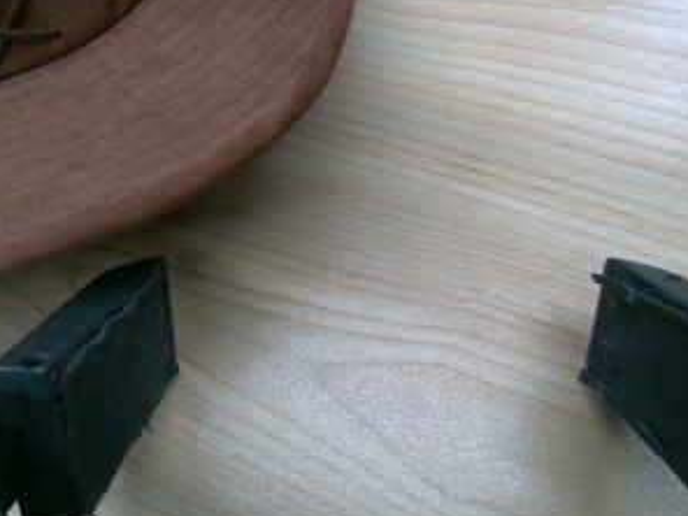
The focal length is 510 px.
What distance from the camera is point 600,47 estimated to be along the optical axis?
0.175 meters

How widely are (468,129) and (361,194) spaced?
0.041m

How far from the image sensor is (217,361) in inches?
5.37

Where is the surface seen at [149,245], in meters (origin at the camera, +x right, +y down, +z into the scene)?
(-0.059, -0.004, 0.152)

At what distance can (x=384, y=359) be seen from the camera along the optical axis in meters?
0.132

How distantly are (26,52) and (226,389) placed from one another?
125 mm

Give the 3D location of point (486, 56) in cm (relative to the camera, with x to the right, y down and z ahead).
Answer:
(4.9, -7.0, 17.4)

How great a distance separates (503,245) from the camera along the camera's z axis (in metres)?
0.143

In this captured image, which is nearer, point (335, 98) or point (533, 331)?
point (533, 331)

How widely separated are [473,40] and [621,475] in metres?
0.142

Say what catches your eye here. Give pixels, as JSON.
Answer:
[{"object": "brown hat", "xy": [75, 147]}]

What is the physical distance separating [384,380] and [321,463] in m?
0.026

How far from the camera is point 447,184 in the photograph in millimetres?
152

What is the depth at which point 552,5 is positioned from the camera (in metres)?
0.185

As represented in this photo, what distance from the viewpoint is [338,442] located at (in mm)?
125

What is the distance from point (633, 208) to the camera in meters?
0.146

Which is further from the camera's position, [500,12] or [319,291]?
[500,12]
